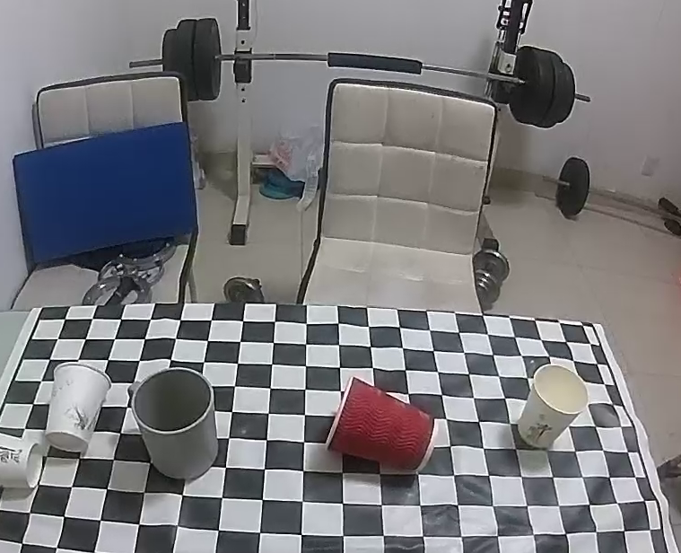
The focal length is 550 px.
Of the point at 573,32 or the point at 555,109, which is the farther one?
the point at 573,32

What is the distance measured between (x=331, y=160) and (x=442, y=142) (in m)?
0.283

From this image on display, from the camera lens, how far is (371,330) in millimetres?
799

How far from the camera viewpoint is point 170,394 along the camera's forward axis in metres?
0.580

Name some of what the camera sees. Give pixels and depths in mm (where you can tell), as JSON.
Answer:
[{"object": "grey cup", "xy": [177, 421]}, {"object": "small white cup", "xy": [77, 392], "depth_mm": 590}, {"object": "red ribbed paper cup", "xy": [383, 426], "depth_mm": 584}, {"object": "cream cup", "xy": [553, 404], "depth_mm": 616}]

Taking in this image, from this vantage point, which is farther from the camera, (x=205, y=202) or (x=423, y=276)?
(x=205, y=202)

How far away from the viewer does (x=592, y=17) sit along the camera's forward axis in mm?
2200

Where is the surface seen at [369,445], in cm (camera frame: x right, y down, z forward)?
(3.4, 18.4, 58.7)

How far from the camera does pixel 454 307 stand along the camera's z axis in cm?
135.4

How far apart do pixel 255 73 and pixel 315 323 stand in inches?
72.31

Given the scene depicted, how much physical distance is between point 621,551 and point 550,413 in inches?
7.88

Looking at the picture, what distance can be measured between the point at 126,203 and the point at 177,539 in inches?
41.01

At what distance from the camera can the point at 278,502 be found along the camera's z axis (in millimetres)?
574

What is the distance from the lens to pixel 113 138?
1.303 meters

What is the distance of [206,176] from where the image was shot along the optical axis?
261.0cm

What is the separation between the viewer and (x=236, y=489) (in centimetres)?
57.9

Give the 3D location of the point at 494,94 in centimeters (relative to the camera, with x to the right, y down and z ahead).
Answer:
(65.7, -79.4, 220.4)
